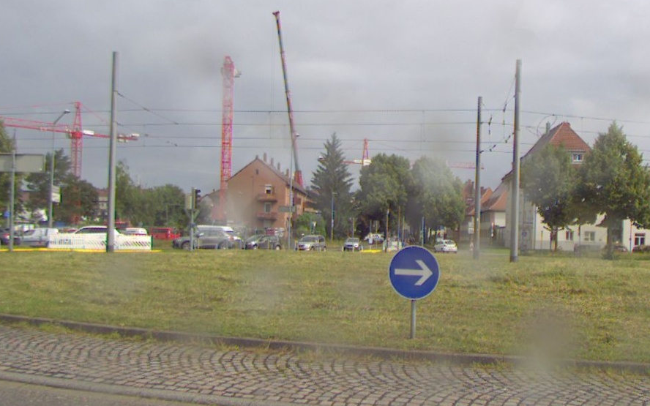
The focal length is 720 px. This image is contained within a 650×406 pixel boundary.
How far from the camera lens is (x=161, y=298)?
1049cm

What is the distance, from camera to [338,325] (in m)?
8.24

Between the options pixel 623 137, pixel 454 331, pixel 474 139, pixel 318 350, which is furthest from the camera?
pixel 623 137

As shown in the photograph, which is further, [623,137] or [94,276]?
[623,137]

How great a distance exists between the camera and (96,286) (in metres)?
12.0

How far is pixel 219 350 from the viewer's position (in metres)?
7.65

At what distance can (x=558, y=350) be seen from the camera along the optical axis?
715cm

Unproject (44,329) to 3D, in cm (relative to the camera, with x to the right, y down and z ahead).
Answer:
(-330, 145, 869)

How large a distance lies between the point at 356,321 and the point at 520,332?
6.18 ft

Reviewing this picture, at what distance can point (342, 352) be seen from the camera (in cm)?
777

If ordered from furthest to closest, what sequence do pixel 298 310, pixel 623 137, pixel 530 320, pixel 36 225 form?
pixel 623 137 → pixel 36 225 → pixel 298 310 → pixel 530 320

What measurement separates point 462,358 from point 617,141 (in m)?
63.9

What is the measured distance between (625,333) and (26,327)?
686 centimetres

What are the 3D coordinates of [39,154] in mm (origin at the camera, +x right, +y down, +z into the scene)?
(-11714, -1900, 30624)

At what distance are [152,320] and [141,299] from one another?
205cm

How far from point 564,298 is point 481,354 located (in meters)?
4.59

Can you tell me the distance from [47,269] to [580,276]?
1131 centimetres

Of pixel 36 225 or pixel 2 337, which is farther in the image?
pixel 36 225

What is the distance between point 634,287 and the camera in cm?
1328

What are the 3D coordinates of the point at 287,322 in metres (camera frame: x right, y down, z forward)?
(-0.44, 1.37, 8.56)

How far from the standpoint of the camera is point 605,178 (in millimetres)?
62293

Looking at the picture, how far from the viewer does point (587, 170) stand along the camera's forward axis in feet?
209
